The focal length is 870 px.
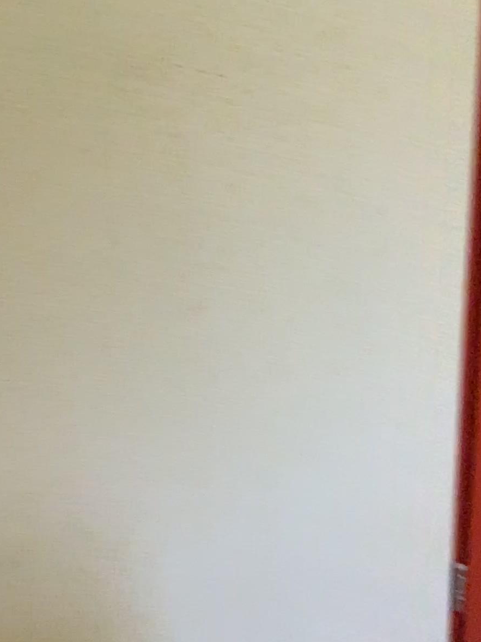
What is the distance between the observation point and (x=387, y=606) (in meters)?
1.69

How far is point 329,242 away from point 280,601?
27.4 inches

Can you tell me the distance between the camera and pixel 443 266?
4.70 ft

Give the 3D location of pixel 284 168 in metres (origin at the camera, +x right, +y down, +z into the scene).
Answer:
(0.07, -0.23, 1.31)

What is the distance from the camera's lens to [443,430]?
1565mm

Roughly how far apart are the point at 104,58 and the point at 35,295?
0.35 metres

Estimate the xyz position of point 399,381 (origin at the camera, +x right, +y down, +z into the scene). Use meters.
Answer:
(0.28, 0.10, 1.50)

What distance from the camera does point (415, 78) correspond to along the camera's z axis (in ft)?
4.27

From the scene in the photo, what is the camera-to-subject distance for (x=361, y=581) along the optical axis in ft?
5.40

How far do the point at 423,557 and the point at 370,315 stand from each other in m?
0.54

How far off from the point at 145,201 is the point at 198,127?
0.13 m

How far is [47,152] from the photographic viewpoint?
121cm

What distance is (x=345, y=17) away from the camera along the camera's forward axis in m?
1.24

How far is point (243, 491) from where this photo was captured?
59.0 inches

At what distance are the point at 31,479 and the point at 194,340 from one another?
0.34 metres

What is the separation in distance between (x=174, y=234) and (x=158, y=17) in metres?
0.30

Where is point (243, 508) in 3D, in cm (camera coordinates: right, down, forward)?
(1, 33, 151)

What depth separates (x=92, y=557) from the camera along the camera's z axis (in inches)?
57.8
